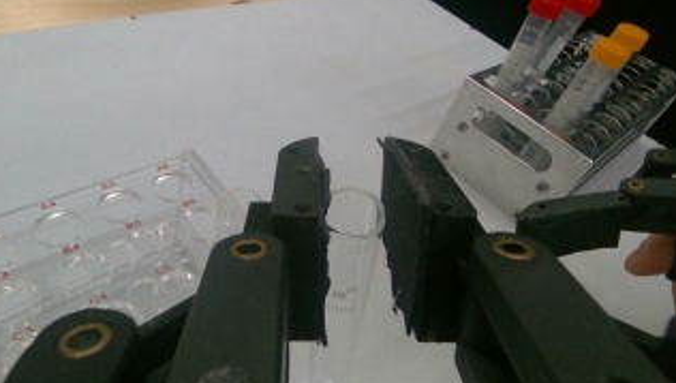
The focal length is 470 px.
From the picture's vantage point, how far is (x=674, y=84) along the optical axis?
0.429 m

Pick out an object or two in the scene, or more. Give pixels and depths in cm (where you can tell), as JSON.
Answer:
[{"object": "clear plastic rack", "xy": [11, 268]}, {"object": "white counter", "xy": [63, 97], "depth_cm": 31.6}]

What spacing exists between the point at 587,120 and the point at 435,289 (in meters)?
0.306

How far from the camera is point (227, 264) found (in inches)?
2.84

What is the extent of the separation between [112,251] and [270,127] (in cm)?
20.4

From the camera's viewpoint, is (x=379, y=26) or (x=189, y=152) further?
(x=379, y=26)

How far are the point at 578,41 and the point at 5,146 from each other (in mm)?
484

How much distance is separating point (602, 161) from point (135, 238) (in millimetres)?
307

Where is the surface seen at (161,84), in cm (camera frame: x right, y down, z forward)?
(-14.0, -8.5, 35.6)

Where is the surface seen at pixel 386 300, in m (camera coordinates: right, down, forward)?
(0.027, 0.063, 0.277)

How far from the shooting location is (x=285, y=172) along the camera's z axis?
9.6 centimetres

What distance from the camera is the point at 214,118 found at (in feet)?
1.136

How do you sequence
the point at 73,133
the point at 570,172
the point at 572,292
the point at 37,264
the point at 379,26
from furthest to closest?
the point at 379,26, the point at 570,172, the point at 73,133, the point at 37,264, the point at 572,292

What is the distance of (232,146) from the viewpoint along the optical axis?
1.086 feet

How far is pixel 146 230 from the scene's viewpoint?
0.182 metres

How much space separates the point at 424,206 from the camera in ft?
0.274

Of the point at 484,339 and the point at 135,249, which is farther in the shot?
the point at 135,249

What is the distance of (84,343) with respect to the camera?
0.059m
